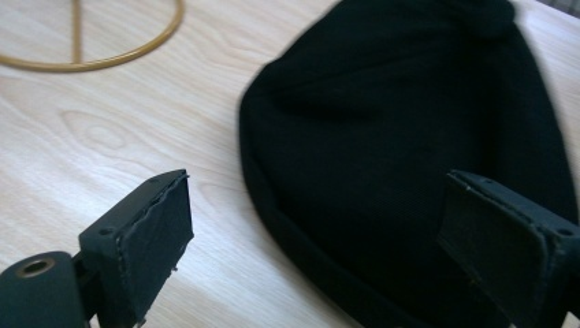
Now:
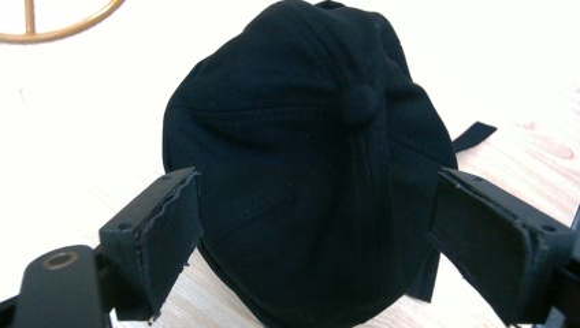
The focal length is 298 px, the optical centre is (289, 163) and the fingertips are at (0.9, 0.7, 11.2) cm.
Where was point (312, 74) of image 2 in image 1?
[421, 20]
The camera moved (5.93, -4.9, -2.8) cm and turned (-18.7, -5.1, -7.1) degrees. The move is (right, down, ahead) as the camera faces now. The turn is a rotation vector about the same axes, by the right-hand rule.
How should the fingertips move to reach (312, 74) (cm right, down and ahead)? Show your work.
In image 1: (421, 20)
Lens distortion: small
With the camera's turn undone = (421, 20) rotated by (18.7, 5.1, 7.1) degrees = (523, -114)
Disparity in x = 523 − 312 = 211 px
Pixels from centre = 523 − 289 = 234 px
Depth = (focal length × move right − pixels from centre × move ahead) / disparity = (298 × 5.93 − 234 × (-2.8)) / 211 = (1767.14 − (-655.2)) / 211 = 2422.34 / 211 = 11.5 cm
Right of the camera = (x − centre x) × depth / focal length = (312 − 289) × 11.5 / 298 = 0.9 cm
Down from the camera = (y − centre y) × depth / focal length = (74 − 163) × 11.5 / 298 = -3.4 cm
From the fingertips = (right, down, depth) − fingertips = (0.9, -3.4, 11.5) − (0.9, 0.7, 11.2) = (0.0, -4.1, 0.3) cm
Is that point where the fingertips would close? no
